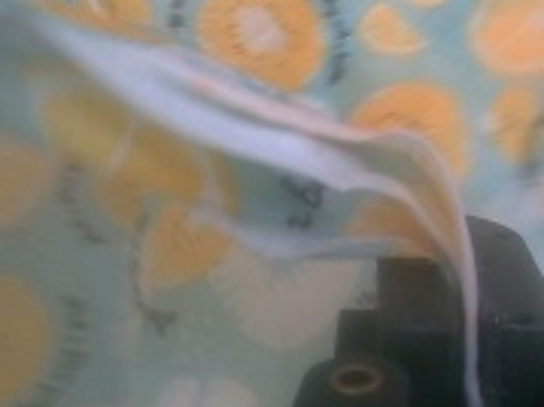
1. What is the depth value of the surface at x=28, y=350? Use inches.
5.7
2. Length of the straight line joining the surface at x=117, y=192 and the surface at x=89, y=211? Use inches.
0.3
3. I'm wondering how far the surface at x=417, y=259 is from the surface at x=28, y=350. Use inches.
3.5
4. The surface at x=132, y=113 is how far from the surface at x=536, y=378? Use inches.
4.3
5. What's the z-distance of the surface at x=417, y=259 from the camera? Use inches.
3.7
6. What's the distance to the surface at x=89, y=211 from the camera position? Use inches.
6.1
